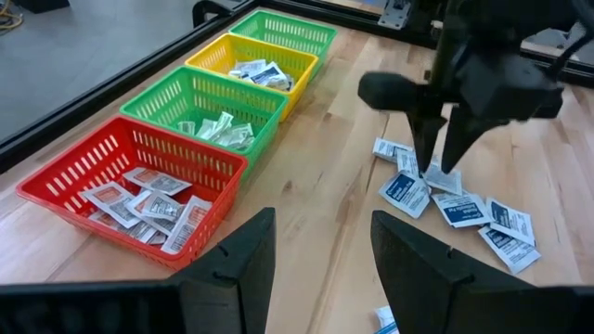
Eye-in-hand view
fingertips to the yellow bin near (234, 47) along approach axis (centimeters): 40.5
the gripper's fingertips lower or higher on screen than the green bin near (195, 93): lower
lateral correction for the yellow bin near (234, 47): left
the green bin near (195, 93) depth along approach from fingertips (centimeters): 31.0
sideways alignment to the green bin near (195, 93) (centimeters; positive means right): -14.9
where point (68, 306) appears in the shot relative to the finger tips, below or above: below
